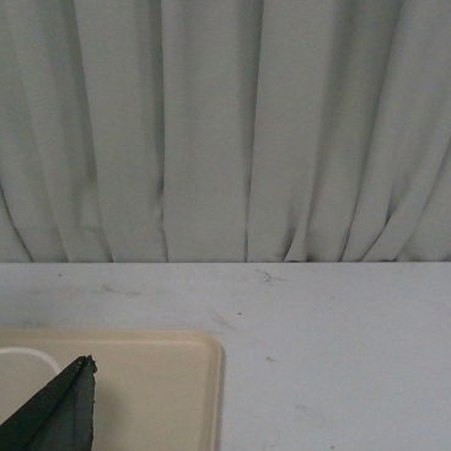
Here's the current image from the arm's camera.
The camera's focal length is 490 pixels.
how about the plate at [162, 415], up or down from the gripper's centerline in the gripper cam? Down
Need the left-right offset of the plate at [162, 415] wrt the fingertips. Left by 2.8 in
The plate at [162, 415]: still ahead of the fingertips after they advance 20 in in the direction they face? No
